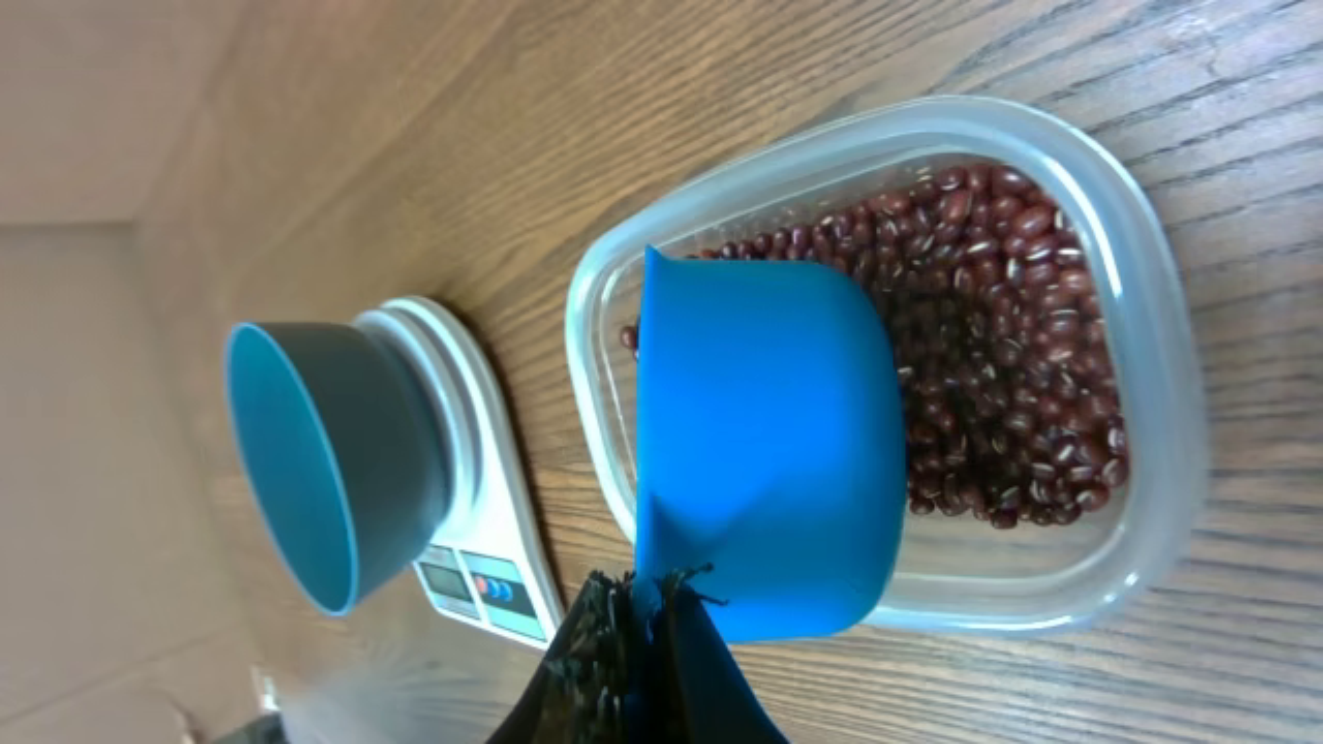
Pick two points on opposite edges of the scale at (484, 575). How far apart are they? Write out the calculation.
Real size ≈ 22.0 cm
Edges: (407, 297), (501, 636)
Size in pixels = √((501 - 407)² + (636 - 297)²) = 352 px
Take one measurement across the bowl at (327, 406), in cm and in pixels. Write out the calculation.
Real size ≈ 13.8 cm
Edges: (293, 324), (388, 577)
Size in pixels = √((388 - 293)² + (577 - 324)²) = 270 px
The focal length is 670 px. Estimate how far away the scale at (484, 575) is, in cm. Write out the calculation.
Distance from the camera = focal length · real size / size in pixels = 670 · 22.0 / 352 = 41.9 cm
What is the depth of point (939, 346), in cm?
17.5
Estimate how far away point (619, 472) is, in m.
0.221
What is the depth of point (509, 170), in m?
0.337
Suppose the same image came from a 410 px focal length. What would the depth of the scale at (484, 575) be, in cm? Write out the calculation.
Distance from the camera = focal length · real size / size in pixels = 410 · 22.0 / 352 = 25.6 cm
